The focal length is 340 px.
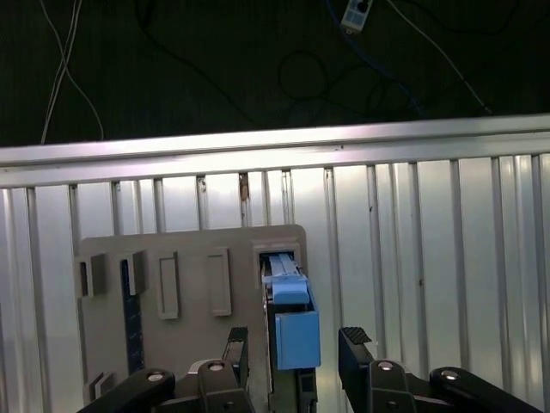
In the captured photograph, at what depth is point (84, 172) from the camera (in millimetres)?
316

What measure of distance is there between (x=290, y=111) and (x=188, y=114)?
345mm

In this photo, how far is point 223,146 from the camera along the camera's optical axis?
31.7 cm

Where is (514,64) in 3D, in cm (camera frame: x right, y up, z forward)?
(83.3, 50.4, 116.3)

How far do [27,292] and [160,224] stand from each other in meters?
0.140

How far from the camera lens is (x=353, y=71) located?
45.23 inches

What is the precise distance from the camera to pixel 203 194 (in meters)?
0.321

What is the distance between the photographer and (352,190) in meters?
0.320

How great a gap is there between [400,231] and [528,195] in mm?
127

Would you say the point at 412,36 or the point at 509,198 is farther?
the point at 412,36

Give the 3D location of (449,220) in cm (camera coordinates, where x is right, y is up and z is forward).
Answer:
(16.7, -1.0, 32.1)

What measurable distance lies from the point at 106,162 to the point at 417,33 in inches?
46.95

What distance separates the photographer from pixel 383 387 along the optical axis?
0.325 ft

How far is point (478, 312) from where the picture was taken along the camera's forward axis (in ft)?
1.053

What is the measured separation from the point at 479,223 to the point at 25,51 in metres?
1.429

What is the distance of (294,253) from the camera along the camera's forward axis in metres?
0.279

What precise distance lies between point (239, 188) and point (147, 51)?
3.429 feet

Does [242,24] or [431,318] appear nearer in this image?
[431,318]

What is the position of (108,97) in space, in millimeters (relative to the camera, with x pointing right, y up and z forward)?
(-554, 380, 1143)

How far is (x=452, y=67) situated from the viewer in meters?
1.157

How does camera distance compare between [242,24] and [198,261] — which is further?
[242,24]
